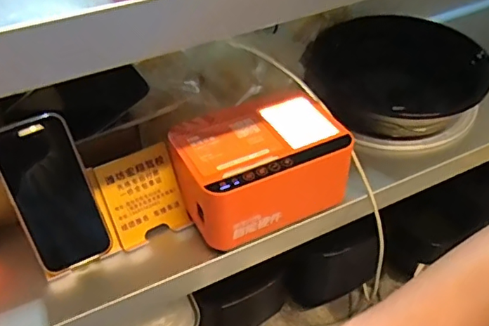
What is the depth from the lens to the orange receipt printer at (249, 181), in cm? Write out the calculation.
Edge pixels: (181, 198), (348, 131)
Real span across the line of sight ≈ 19.2 cm
Span in the image = √((348 − 181)² + (198 − 131)²) = 180 px
Focal length ≈ 510 px
Depth = focal length × real span / span in the image = 510 × 19.2 / 180 = 54.4 cm
